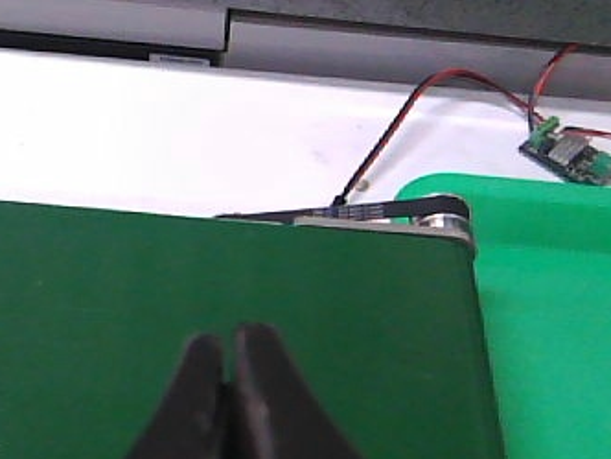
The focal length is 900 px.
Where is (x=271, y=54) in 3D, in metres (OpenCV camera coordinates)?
(-0.021, -0.109, 0.558)

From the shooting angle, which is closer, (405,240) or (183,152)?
(405,240)

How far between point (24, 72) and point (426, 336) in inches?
12.02

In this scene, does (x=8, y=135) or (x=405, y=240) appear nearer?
(x=405, y=240)

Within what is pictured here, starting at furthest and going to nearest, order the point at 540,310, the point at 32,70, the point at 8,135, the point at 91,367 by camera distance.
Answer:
the point at 32,70 > the point at 8,135 > the point at 540,310 > the point at 91,367

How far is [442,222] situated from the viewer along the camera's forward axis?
1.324 ft

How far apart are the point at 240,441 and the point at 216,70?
1.595 ft

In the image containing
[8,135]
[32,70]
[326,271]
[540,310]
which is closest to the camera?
[326,271]

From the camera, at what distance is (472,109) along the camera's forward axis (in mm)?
563

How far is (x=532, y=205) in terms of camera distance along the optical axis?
0.47m

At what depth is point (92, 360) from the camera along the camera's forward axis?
333 millimetres

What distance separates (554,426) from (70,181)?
26.6 centimetres

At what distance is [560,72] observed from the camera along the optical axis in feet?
1.86

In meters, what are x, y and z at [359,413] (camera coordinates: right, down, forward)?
(0.019, 0.066, 0.337)

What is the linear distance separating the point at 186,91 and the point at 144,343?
0.773 ft

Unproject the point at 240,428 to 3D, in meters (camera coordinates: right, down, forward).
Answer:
(-0.006, 0.019, 0.089)

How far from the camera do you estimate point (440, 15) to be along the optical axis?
51.3 centimetres

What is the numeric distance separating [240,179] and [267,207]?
0.02m

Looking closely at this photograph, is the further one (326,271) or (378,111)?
(378,111)

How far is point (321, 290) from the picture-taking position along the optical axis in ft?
1.22

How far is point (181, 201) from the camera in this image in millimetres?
483

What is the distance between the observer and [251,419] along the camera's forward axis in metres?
0.09

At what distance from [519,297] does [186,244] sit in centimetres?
18.1
